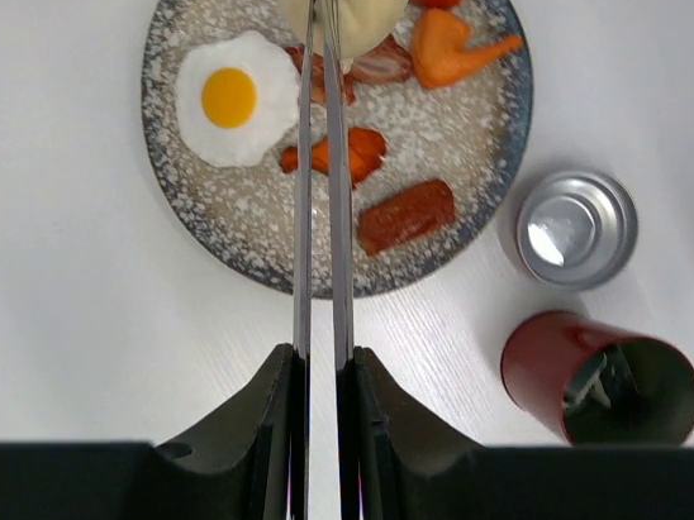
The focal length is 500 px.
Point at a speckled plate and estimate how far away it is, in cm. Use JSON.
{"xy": [461, 134], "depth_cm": 35.7}
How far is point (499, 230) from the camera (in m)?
0.373
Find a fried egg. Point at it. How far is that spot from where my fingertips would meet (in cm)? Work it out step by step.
Where the fingertips would meet: pixel (328, 358), depth: about 14.9 cm
Fried egg: pixel (236, 84), depth: about 33.0 cm
Forward = object depth - fingertip depth = 33.0 - 14.9 = 18.1 cm
Right of the fingertips: about -6.4 cm
Down from the fingertips: about -16.1 cm
Straight-line distance = sqrt(forward^2 + right^2 + down^2) = sqrt(18.1^2 + (-6.4)^2 + (-16.1)^2) = 25.1 cm
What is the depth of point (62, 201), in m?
0.363
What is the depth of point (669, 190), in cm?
37.2
